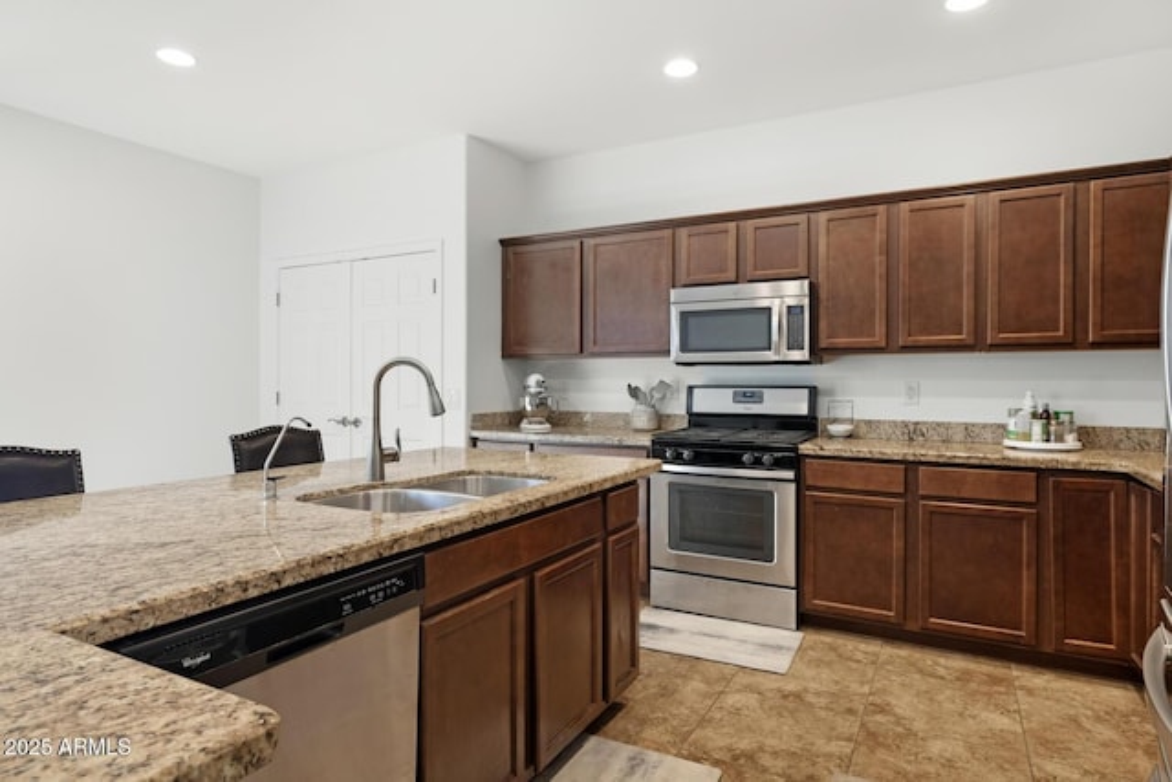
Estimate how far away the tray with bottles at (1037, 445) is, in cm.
303.5
